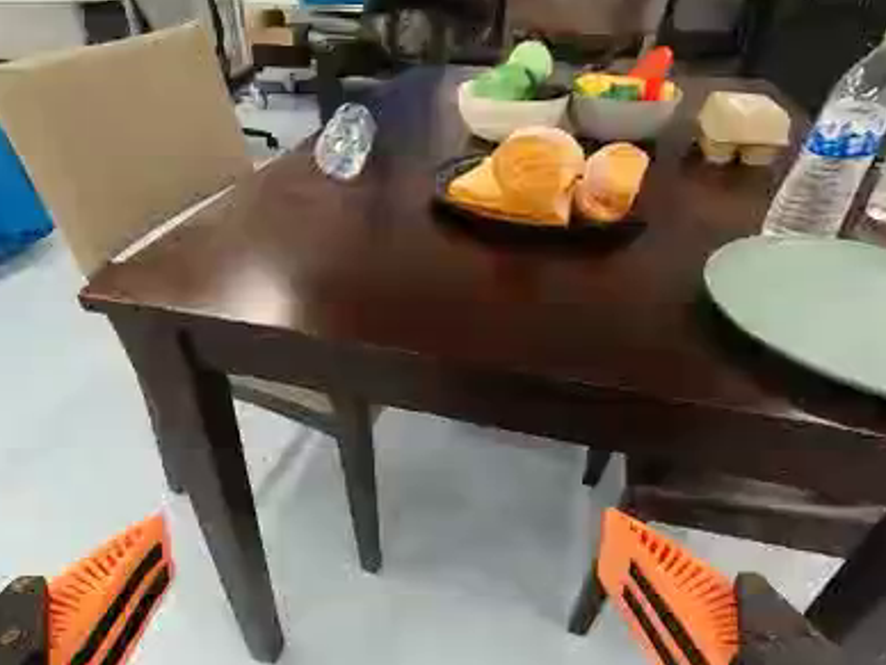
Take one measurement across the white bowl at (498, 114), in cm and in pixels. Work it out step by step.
Actual size ≈ 14.4 cm
Endpoints: (460, 109), (560, 123)
Size in pixels = √((560 - 460)² + (123 - 109)²) = 101 px
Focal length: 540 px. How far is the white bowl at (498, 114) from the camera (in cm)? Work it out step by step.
Depth = focal length × actual size / size in pixels = 540 × 14.4 / 101 = 77.0 cm
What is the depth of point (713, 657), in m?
0.119
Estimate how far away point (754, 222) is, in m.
0.582
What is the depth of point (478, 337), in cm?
41.4
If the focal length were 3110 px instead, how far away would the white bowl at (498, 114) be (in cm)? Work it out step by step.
Depth = focal length × actual size / size in pixels = 3110 × 14.4 / 101 = 443.4 cm
